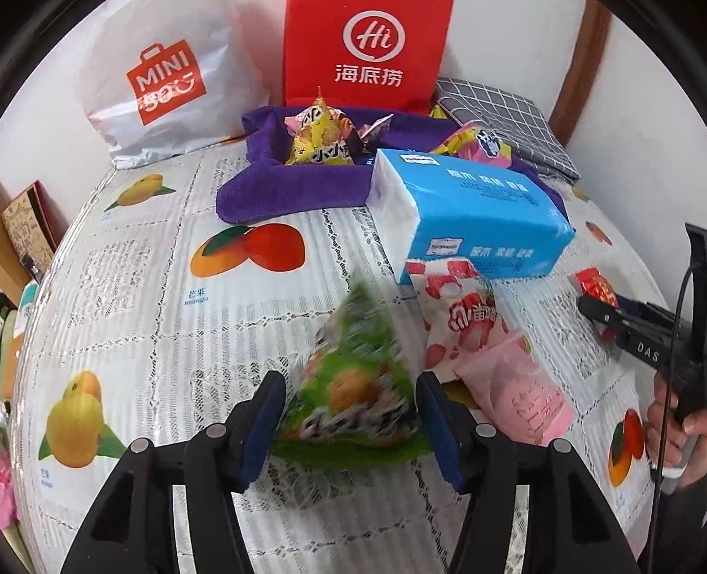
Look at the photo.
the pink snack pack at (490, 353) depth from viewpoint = 129 millimetres.
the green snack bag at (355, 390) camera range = 95 millimetres.
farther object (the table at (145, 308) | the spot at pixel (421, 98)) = The spot at pixel (421, 98).
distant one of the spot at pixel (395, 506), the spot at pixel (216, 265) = The spot at pixel (216, 265).
